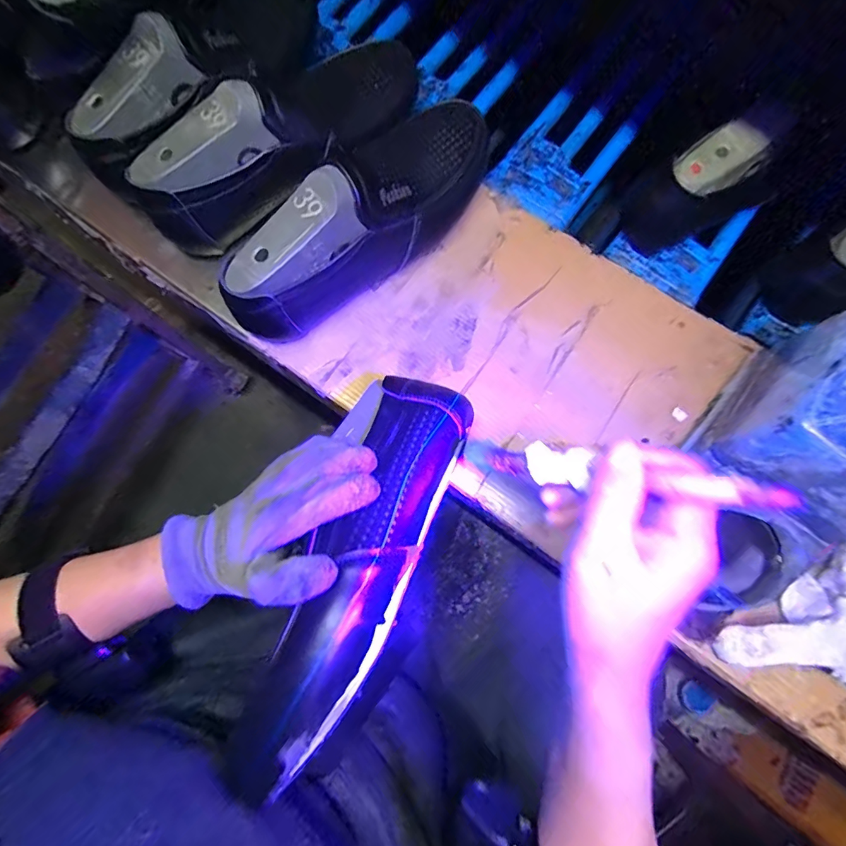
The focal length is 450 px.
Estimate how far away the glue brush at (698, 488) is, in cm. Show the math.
Edge pixels: (466, 445), (797, 507)
Actual size across the view ≈ 16.5 cm
Size in pixels = √((797 − 466)² + (507 − 445)²) = 337 px
Distance = focal length × actual size / size in pixels = 450 × 16.5 / 337 = 22.0 cm
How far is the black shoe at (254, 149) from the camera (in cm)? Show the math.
Edge pixels: (154, 224), (395, 41)
Actual size across the view ≈ 24.7 cm
Size in pixels = √((395 − 154)² + (224 − 41)²) = 303 px
Distance = focal length × actual size / size in pixels = 450 × 24.7 / 303 = 36.7 cm
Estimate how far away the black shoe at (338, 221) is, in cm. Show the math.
Edge pixels: (227, 307), (487, 130)
Actual size across the view ≈ 24.8 cm
Size in pixels = √((487 − 227)² + (307 − 130)²) = 315 px
Distance = focal length × actual size / size in pixels = 450 × 24.8 / 315 = 35.4 cm
